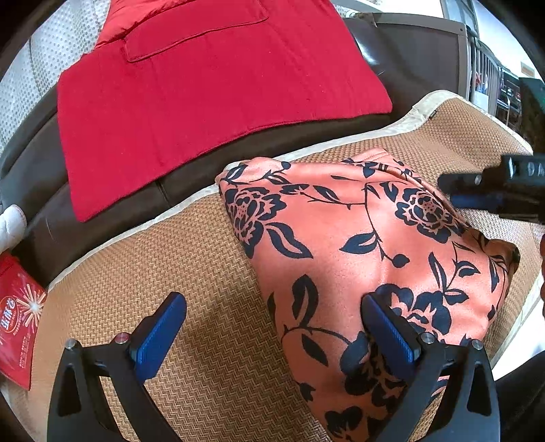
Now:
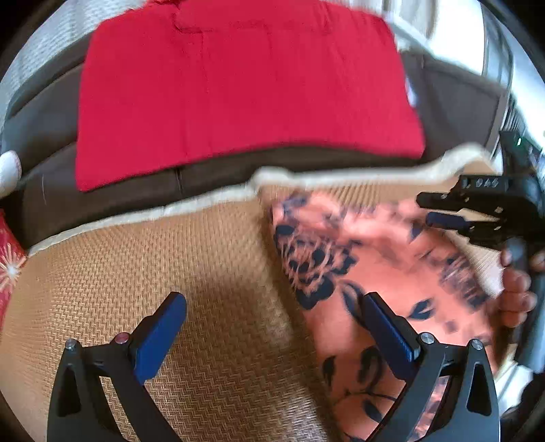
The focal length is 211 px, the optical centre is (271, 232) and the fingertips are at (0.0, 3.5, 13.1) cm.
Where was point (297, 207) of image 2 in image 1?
[239, 172]
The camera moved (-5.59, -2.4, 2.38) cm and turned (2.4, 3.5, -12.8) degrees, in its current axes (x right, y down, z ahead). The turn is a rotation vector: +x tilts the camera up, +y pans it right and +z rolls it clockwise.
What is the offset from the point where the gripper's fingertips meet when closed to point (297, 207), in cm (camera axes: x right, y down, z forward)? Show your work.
Match in image 1: (239, 172)
Lens distortion: small
Corrected for the turn = (239, 172) rotated by (-2.4, -3.5, 12.8) degrees = (239, 174)
Disparity in x = 239 − 297 = -58 px
Pixels from centre = 239 − 271 = -32 px
Depth = (focal length × move right − pixels from centre × move ahead) / disparity = (211 × (-5.59) − (-32) × 2.38) / (-58) = (-1179.49 − (-76.16)) / (-58) = -1103.33 / (-58) = 19.0 cm
Right of the camera = (x − centre x) × depth / focal length = (297 − 271) × 19.0 / 211 = 2.3 cm
Down from the camera = (y − centre y) × depth / focal length = (207 − 232) × 19.0 / 211 = -2.3 cm
Offset = (right, down, depth) − fingertips = (2.3, -2.3, 19.0) − (0.0, 3.5, 13.1) = (2.3, -5.8, 5.9) cm
Would the fingertips close on that exact spot? no
